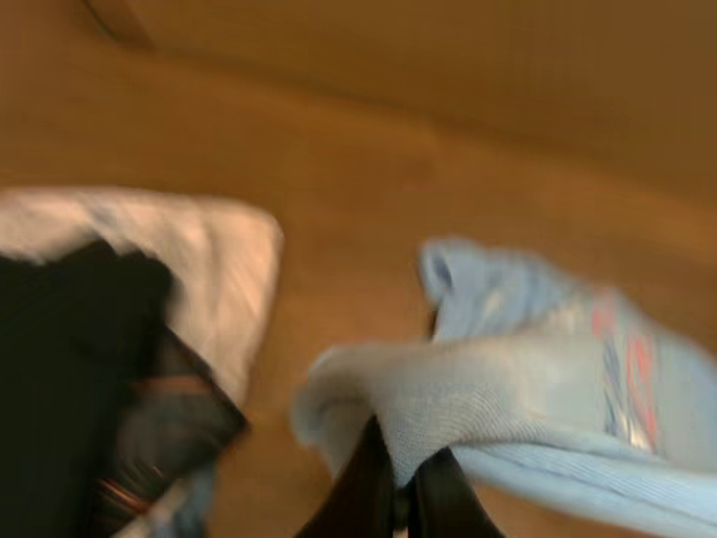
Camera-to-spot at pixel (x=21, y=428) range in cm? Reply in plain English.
Roughly 30.7 centimeters.
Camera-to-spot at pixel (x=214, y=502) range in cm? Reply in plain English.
Roughly 42.9 centimeters.
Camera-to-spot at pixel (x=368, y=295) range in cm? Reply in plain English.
Roughly 50.0 centimeters.
